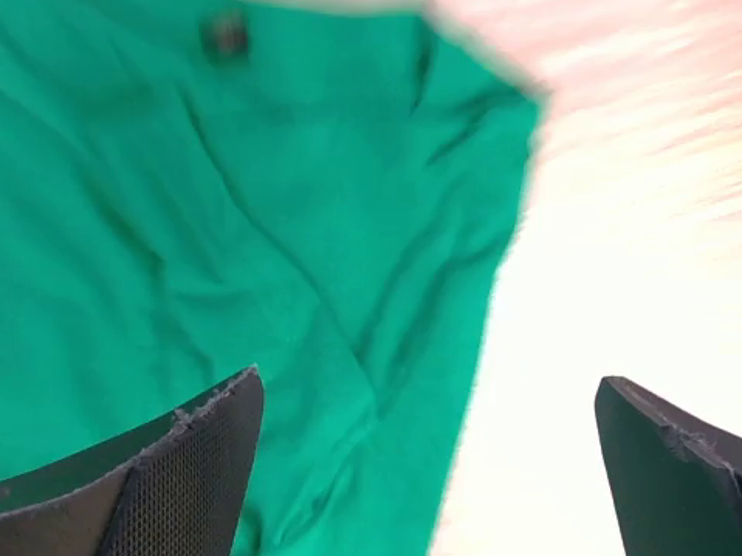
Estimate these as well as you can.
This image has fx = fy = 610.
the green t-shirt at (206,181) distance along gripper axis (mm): 120
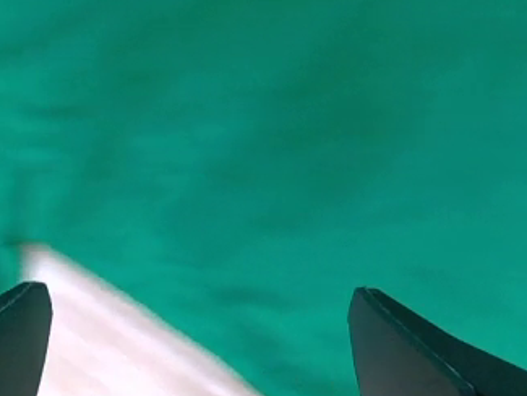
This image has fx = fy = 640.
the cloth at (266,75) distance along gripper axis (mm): 58
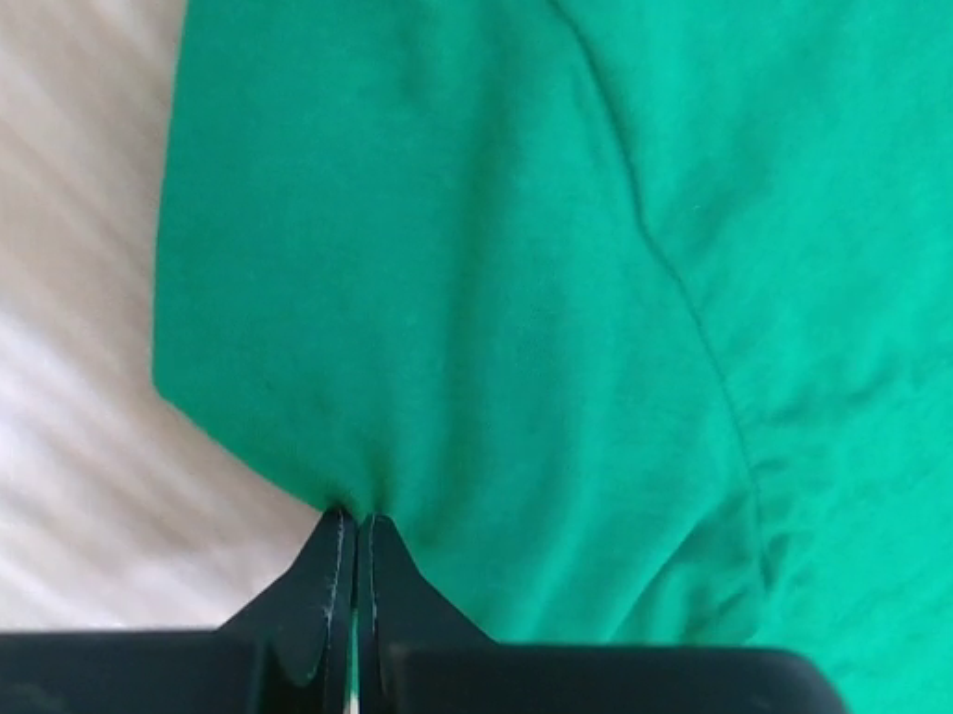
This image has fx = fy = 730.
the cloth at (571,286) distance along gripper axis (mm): 34
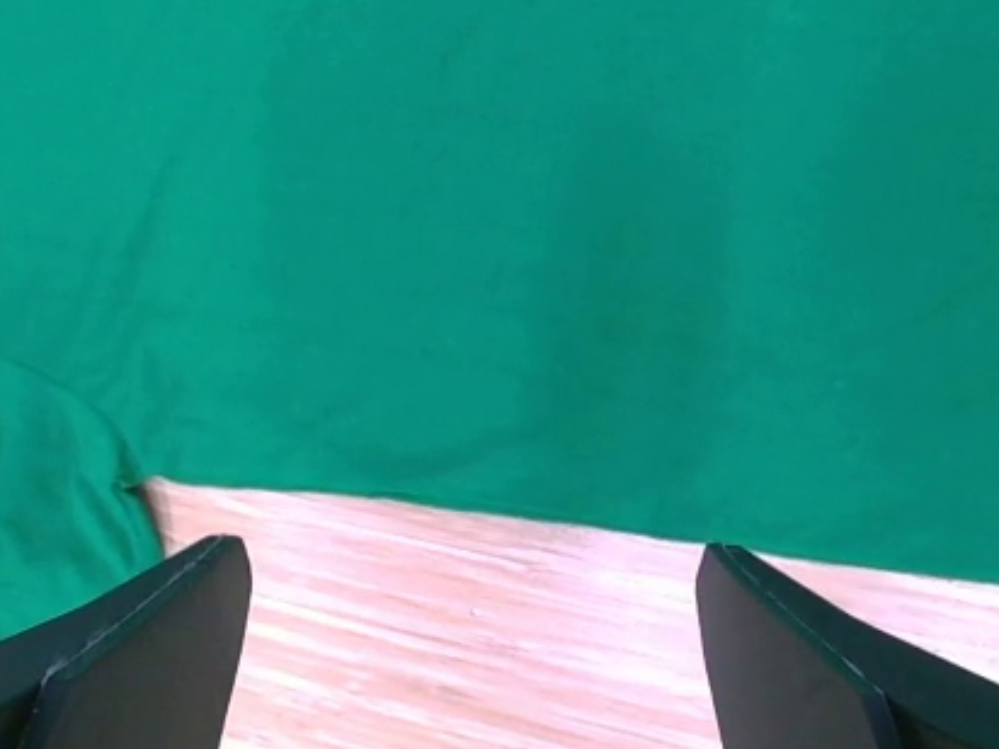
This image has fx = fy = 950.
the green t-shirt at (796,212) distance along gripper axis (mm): 141
